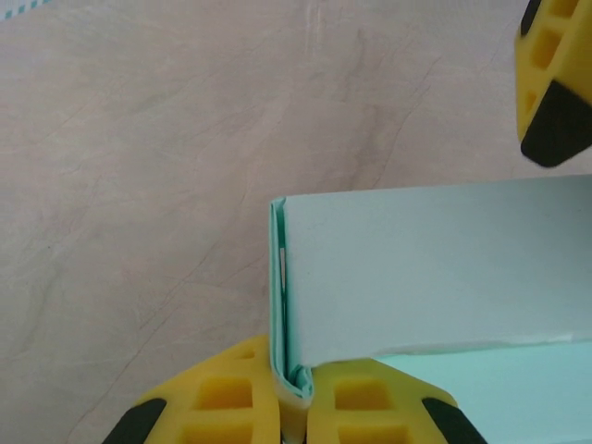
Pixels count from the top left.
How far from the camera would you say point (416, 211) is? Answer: roughly 0.078 meters
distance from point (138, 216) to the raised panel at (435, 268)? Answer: roughly 0.173 meters
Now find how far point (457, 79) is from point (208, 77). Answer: roughly 0.184 meters
